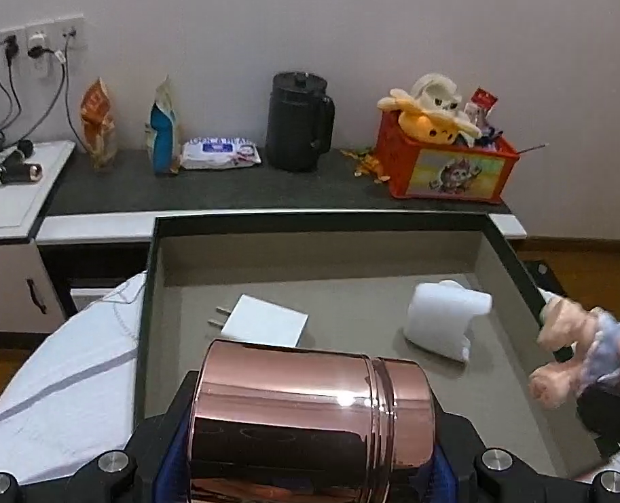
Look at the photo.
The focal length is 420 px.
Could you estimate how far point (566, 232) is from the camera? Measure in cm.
159.7 cm
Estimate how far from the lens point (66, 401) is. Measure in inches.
9.3 in
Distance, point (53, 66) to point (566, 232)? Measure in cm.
197.0 cm
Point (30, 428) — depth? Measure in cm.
21.4 cm
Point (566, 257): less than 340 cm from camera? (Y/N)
Y
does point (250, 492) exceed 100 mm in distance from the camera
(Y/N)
N
